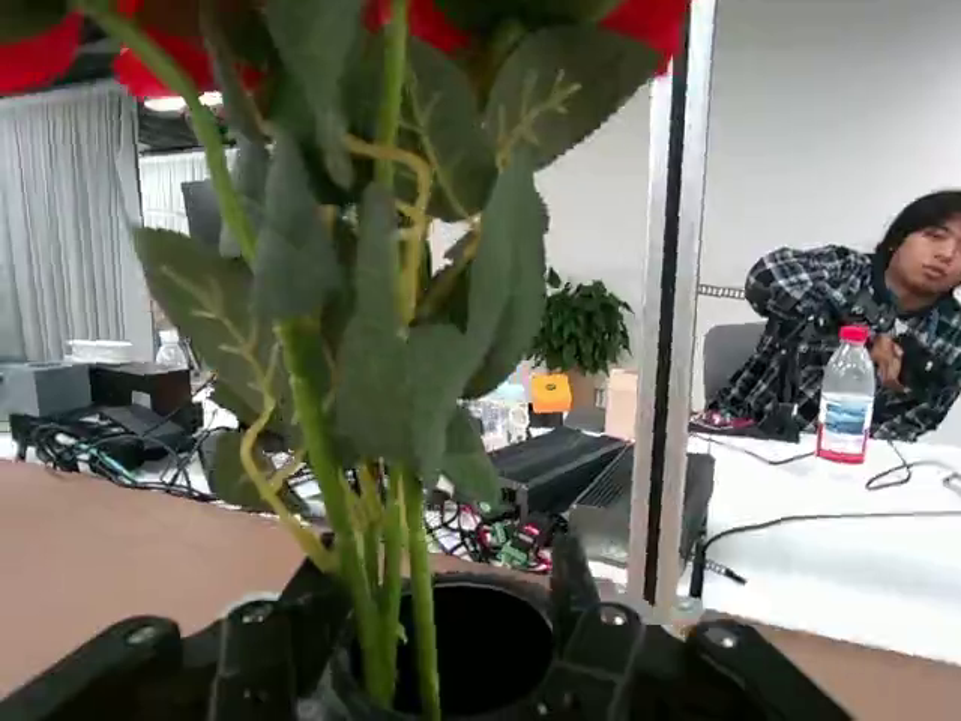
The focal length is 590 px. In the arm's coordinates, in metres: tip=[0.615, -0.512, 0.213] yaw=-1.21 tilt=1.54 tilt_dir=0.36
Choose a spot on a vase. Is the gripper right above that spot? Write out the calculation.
Vase: pixel (496, 637)
Going straight down, the gripper lands at: (452, 557)
Gap right in the picture ≈ 0.012 m
Gap up in the picture ≈ 0.015 m, ignoring height (the point only appears below the landing spot because of the viewpoint)
Picture right, in the arm's axes = (cos(yaw), sin(yaw)) = (cos(-1.21), sin(-1.21)) = (0.353, -0.936)
Picture up, in the arm's axes = (-sin(yaw), cos(yaw)) = (0.936, 0.353)
Move = gap right × picture right + gap up × picture up = 0.012 × (0.353, -0.936) + 0.015 × (0.936, 0.353) = (0.018, -0.006) m
Target = tip + move = (0.615, -0.512) + (0.018, -0.006) = (0.633, -0.518) m
Length of the move = √(0.018² + (-0.006)²) = 0.019 m
Lined up (within 0.02 m)? 0.019 < 0.02, so yes
